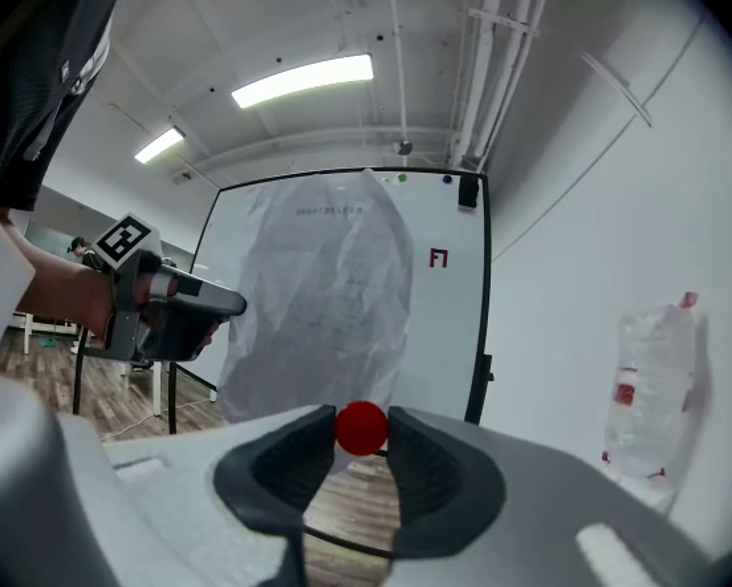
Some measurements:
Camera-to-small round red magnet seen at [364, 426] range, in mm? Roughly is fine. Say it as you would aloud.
ninety-six millimetres
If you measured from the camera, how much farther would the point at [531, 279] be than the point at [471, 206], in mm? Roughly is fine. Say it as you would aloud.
seven hundred sixty-eight millimetres
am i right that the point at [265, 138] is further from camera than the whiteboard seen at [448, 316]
yes
